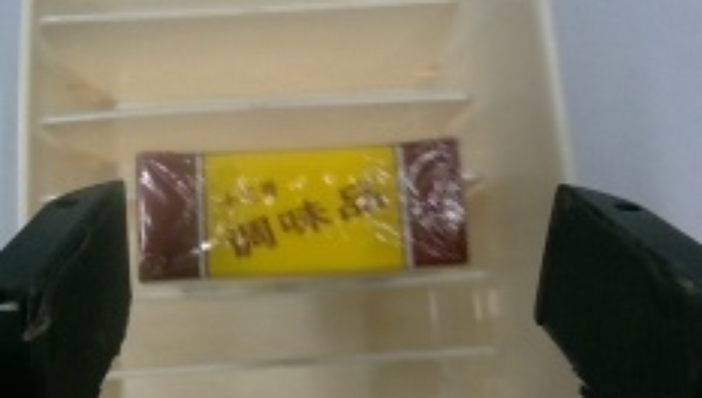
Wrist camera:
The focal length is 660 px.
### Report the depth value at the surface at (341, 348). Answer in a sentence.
The distance between the lens and the surface at (341, 348) is 23.4 centimetres.

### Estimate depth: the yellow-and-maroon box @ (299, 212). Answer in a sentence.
The range from the camera to the yellow-and-maroon box @ (299, 212) is 11.4 centimetres.

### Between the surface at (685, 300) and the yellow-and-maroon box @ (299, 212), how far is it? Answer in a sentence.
The real-world distance between the yellow-and-maroon box @ (299, 212) and the surface at (685, 300) is approximately 6.2 centimetres.

